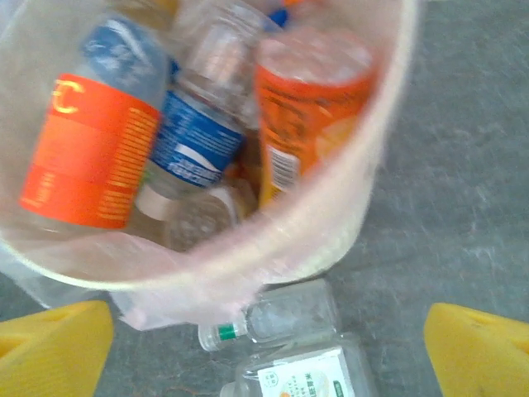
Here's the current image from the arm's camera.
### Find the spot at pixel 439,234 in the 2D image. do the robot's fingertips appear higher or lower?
lower

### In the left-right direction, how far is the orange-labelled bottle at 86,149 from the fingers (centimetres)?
left by 9.7 centimetres

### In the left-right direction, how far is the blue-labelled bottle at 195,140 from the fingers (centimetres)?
left by 4.8 centimetres

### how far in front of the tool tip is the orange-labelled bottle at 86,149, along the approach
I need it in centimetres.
9.6 centimetres

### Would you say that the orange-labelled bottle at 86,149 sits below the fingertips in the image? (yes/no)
no

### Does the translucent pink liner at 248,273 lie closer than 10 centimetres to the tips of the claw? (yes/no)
yes

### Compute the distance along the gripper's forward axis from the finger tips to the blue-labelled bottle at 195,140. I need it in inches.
5.4 inches

